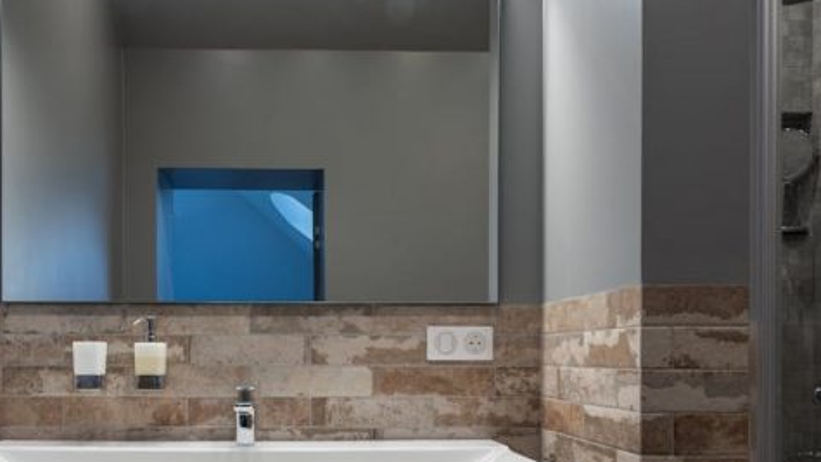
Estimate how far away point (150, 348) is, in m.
2.078
